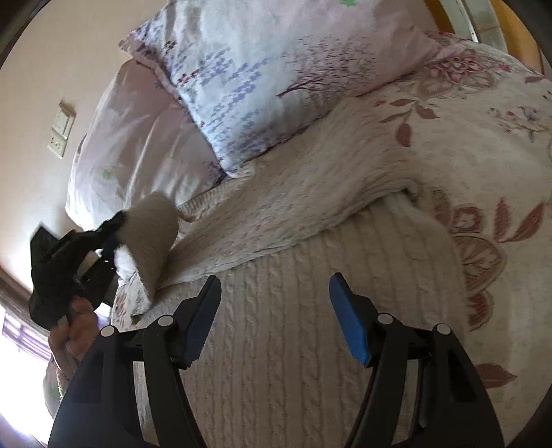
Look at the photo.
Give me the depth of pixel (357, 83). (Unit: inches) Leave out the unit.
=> 8.4
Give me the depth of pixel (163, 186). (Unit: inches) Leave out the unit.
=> 14.0
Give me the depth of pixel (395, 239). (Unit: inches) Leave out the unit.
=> 4.7
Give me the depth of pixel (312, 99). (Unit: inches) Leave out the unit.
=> 9.4
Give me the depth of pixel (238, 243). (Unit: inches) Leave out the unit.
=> 9.0
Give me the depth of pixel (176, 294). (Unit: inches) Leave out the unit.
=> 10.7
